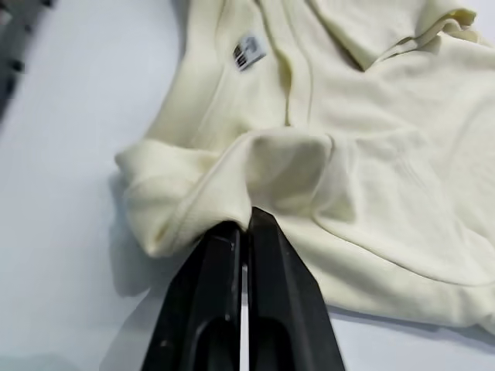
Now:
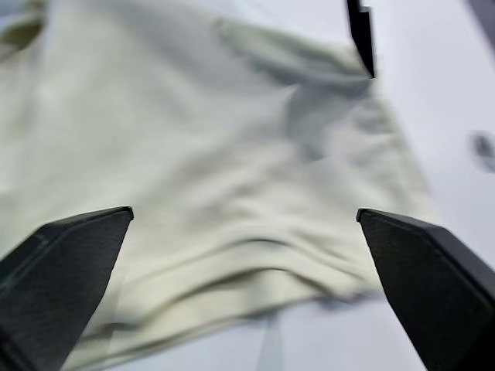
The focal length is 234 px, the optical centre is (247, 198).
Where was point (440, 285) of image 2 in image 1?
on the gripper
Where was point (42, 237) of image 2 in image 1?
on the gripper
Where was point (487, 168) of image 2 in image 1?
out of view
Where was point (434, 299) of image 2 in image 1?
on the gripper
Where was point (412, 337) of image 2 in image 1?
on the gripper
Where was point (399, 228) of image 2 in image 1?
on the gripper
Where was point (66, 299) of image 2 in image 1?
on the gripper
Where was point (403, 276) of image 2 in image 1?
on the gripper
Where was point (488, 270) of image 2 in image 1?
on the gripper
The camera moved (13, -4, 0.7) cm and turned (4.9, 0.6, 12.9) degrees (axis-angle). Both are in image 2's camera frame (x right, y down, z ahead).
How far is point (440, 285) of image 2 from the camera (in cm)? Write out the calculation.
Same point in image 1: it moves with the camera, so can't triangulate
Depth by eye: about 5.8 cm
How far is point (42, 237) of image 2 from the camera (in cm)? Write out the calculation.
Same point in image 1: it moves with the camera, so can't triangulate
Depth by eye: about 6.0 cm
